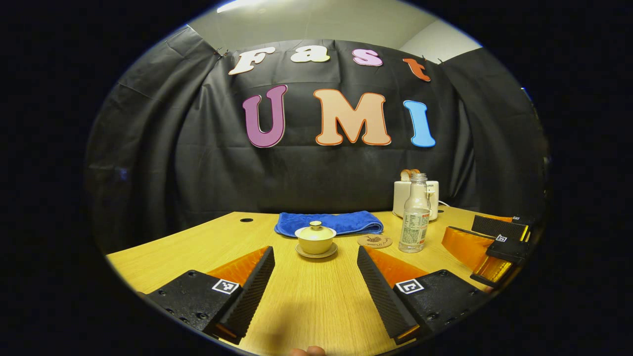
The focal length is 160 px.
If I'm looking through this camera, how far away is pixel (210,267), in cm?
20.6 cm
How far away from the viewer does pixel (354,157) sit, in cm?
65.3 cm
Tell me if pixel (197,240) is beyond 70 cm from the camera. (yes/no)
No
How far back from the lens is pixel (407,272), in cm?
8.3 cm
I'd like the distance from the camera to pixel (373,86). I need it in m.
0.633 m
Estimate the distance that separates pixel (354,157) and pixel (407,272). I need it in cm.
61.0 cm
